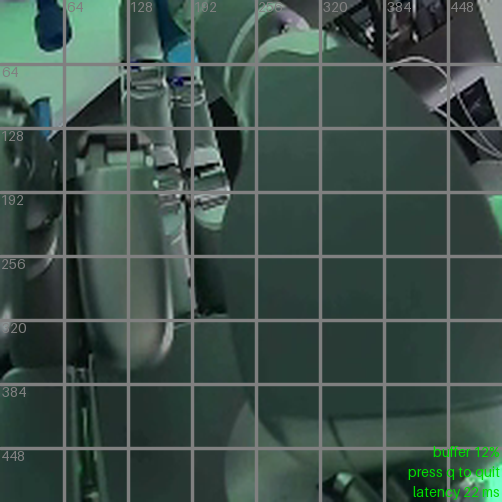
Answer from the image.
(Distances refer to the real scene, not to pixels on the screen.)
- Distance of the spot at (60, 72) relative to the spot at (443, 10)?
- 155.5 centimetres
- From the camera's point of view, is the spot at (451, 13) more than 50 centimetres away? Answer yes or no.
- yes
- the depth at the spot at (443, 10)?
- 113.8 centimetres
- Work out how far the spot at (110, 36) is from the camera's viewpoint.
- 16.1 centimetres
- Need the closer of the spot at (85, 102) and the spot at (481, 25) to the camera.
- the spot at (85, 102)
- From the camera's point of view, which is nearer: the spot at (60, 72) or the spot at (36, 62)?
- the spot at (36, 62)
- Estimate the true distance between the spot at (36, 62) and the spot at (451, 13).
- 157.9 centimetres
